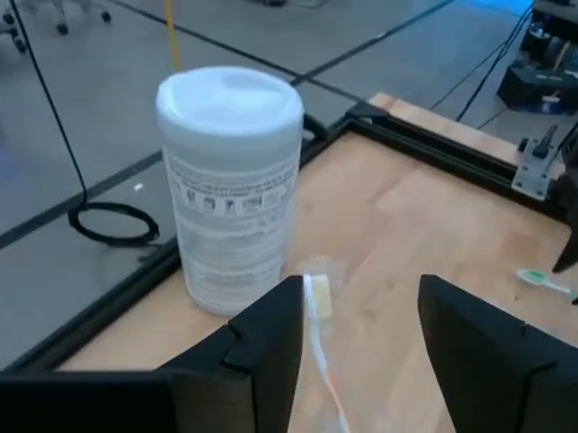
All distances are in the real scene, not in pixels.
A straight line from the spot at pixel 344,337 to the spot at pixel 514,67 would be 10.0 ft long.
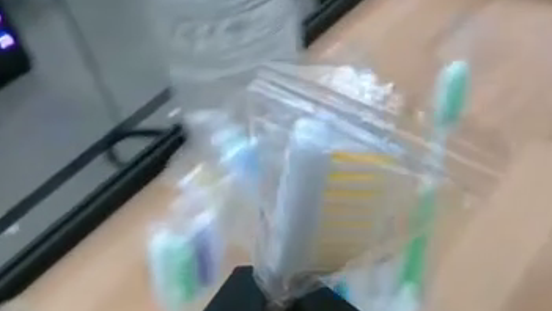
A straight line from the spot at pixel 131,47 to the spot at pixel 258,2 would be 7.1 ft long.
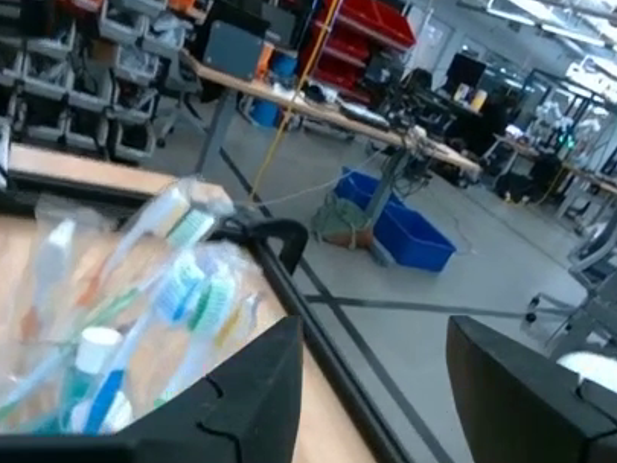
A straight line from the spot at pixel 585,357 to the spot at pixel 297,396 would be 0.6 ft long.
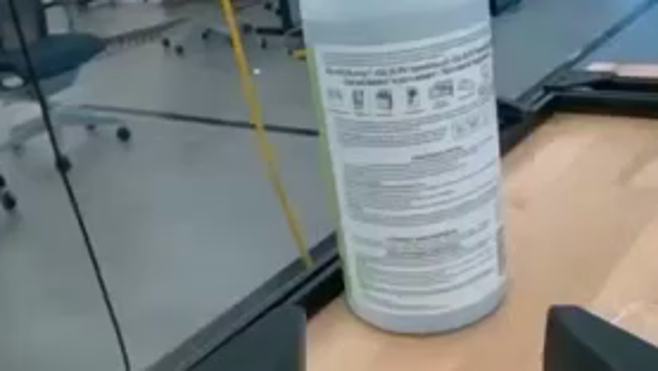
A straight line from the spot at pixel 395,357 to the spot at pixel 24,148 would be 12.5 ft long.
